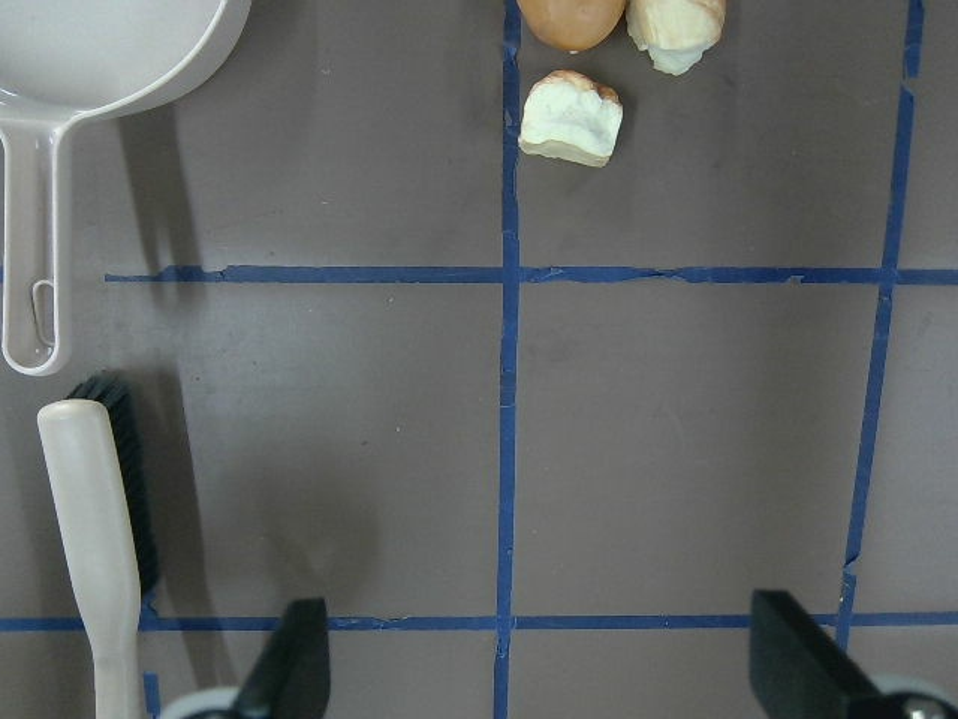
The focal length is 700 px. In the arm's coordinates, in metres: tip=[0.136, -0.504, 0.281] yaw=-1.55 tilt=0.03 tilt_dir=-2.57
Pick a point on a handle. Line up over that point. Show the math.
Handle: pixel (35, 146)
Spot straight below the gripper: (493, 387)
Error right in the picture ≈ -0.233 m
Error up in the picture ≈ 0.143 m
Picture right, in the arm's axes = (cos(yaw), sin(yaw)) = (cos(-1.55), sin(-1.55)) = (0.021, -1.000)
Picture up, in the arm's axes = (-sin(yaw), cos(yaw)) = (1.000, 0.021)
Move = error right × picture right + error up × picture up = -0.233 × (0.021, -1.000) + 0.143 × (1.000, 0.021) = (0.138, 0.236) m
Goal = tip + move = (0.136, -0.504) + (0.138, 0.236) = (0.274, -0.268) m
Distance to move = √(0.138² + 0.236²) = 0.273 m
Lined up before the move (within 0.02 m)? 0.273 ≥ 0.02, so no
